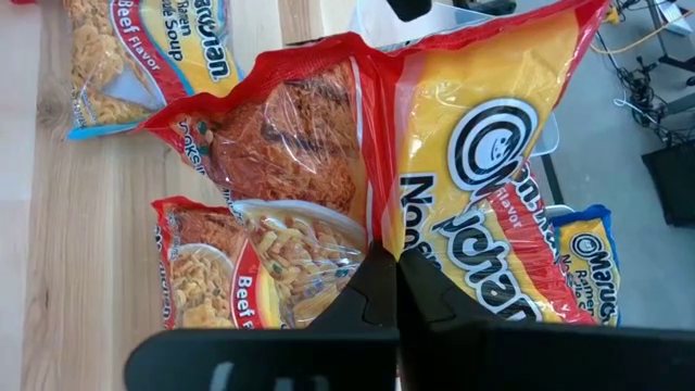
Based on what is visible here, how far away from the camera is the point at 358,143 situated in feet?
0.30

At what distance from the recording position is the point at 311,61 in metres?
0.09

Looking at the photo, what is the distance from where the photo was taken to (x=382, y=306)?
6.5 cm

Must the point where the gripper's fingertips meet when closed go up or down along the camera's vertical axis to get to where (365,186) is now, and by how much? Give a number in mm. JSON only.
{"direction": "up", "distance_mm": 22}

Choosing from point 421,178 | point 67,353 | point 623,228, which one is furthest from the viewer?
point 623,228

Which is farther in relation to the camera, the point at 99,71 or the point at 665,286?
the point at 665,286

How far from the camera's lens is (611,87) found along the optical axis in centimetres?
213.9

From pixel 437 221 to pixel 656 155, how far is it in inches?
104.22

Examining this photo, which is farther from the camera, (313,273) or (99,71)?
(99,71)

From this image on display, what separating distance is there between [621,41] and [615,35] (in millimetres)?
66

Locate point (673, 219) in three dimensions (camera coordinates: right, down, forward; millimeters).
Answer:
(1856, 124, 1985)

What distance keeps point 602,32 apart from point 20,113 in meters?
2.93

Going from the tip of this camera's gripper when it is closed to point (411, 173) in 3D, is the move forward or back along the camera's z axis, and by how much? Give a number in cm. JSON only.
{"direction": "back", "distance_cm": 2.1}

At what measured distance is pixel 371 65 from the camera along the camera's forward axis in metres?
0.09

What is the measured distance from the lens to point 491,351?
4.0cm

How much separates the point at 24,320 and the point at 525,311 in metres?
0.27

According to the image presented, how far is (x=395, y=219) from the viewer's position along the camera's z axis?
89mm

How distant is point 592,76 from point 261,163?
2584 millimetres

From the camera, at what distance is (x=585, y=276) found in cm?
27.7

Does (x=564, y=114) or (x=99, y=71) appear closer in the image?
(x=99, y=71)

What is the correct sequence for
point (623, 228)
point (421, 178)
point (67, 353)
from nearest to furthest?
point (421, 178), point (67, 353), point (623, 228)

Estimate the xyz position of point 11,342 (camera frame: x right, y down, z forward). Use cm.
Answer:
(-19.4, 8.3, 19.9)

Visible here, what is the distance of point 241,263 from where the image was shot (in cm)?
23.2

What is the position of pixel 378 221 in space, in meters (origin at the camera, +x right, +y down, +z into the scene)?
(0.007, 0.006, 0.093)

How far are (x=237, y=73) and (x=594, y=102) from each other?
7.802 feet

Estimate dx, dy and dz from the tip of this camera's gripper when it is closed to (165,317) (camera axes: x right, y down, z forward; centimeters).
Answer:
(-12.9, 5.8, 11.5)

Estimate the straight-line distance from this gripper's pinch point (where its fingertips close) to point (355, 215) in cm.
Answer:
2.1
